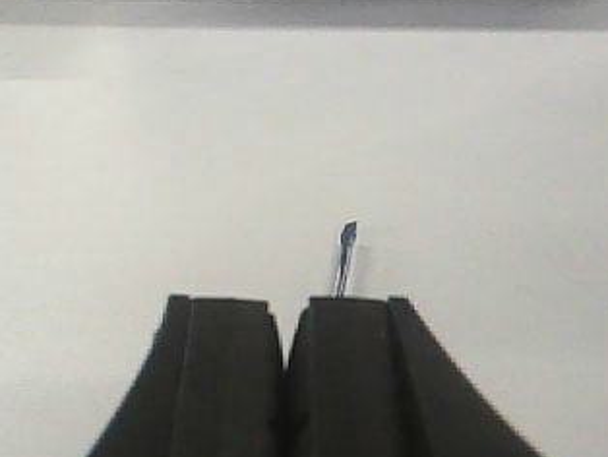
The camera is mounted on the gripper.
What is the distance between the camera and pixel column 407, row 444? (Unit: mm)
92
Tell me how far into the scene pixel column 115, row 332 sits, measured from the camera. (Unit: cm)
41.6
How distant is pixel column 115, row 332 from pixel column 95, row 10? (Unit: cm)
36.3
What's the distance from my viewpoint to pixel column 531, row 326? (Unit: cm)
41.1
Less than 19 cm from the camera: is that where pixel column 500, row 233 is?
no
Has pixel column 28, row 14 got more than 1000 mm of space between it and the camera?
no
